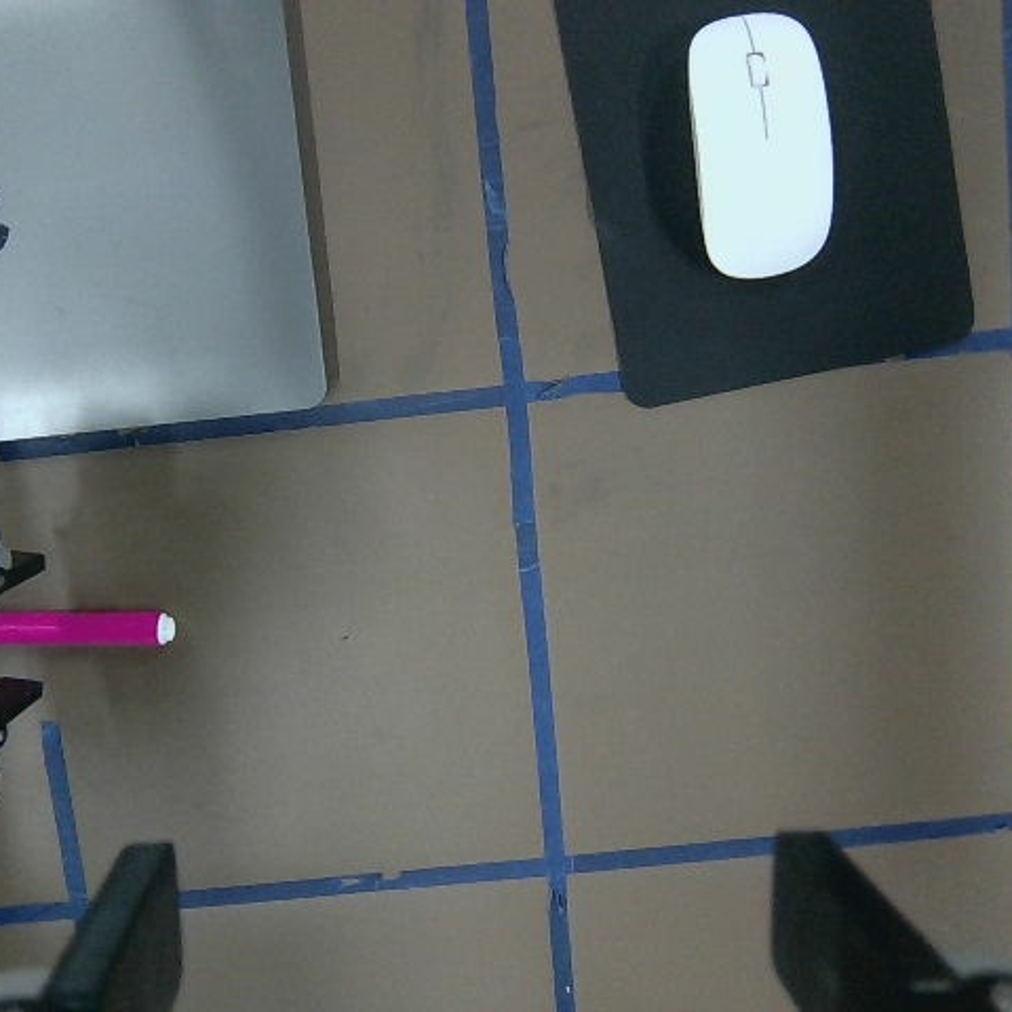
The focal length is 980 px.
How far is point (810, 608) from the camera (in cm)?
47.5
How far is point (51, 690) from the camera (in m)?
0.488
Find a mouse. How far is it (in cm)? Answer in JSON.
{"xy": [755, 72], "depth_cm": 41.7}
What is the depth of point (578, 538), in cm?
47.2
